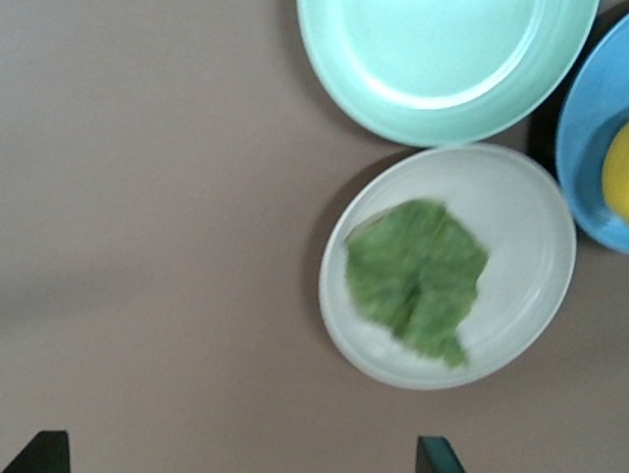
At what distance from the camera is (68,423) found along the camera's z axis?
0.46 meters

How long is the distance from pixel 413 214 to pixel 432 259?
39mm

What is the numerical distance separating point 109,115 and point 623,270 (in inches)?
16.70

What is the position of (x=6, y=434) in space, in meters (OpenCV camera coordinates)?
(-0.246, 0.158, 0.451)

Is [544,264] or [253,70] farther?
[544,264]

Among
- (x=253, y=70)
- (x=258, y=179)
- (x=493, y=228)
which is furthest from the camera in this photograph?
(x=493, y=228)

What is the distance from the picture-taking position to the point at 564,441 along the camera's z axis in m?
0.56

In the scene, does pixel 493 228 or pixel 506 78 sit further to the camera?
pixel 493 228

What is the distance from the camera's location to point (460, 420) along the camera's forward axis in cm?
52.6

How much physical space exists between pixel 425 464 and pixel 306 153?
0.992ft

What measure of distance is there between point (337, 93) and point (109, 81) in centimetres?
14.8

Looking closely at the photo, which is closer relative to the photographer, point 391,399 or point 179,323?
point 179,323

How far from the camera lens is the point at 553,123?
444mm

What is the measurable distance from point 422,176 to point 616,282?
8.15 inches

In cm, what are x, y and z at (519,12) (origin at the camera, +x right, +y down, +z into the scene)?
(13.8, -15.2, 40.7)

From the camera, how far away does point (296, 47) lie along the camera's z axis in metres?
0.39

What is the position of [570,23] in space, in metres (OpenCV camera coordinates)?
(0.171, -0.142, 0.402)

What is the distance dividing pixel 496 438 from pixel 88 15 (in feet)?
1.58

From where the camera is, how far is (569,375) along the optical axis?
1.738 ft

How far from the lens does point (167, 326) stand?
1.458 ft

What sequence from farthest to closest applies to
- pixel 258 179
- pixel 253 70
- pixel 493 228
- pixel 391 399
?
pixel 391 399 > pixel 493 228 > pixel 258 179 > pixel 253 70

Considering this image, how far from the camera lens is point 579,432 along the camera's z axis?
1.824ft

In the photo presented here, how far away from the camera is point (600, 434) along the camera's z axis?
561mm
